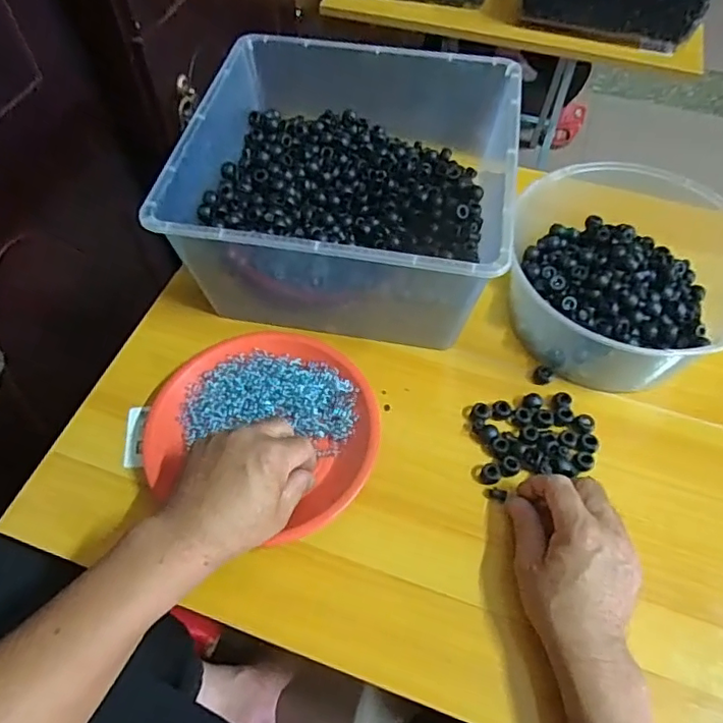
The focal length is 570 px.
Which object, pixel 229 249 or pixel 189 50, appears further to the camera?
pixel 189 50

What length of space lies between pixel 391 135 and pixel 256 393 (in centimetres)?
35.5

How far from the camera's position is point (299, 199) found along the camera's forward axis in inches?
24.00

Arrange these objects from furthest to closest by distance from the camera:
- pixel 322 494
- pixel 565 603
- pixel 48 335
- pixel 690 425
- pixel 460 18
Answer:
pixel 460 18, pixel 48 335, pixel 690 425, pixel 322 494, pixel 565 603

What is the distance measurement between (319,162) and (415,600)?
45.4cm

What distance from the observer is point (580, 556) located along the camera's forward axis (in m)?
0.389

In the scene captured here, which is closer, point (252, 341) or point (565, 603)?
point (565, 603)

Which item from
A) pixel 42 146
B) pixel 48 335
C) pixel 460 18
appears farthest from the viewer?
pixel 460 18

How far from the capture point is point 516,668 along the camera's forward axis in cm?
40.7

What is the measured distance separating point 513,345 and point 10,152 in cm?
53.1

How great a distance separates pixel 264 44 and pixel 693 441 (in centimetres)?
59.2

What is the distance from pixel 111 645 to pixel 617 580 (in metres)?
0.328

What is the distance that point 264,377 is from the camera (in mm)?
520

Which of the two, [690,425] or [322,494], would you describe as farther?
[690,425]

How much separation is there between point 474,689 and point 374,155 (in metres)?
0.524

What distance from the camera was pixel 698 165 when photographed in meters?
1.702

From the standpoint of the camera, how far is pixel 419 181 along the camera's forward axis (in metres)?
0.622

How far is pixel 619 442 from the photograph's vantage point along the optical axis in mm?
533

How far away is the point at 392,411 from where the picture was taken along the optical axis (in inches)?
20.68

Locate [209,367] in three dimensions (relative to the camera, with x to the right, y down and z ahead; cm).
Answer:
(-14.0, 0.5, 52.6)

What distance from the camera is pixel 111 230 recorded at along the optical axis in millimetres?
701

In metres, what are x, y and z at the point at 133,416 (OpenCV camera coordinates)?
(-0.206, 0.050, 0.517)

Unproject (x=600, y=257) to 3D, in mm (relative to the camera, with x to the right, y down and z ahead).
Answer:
(236, -103, 562)
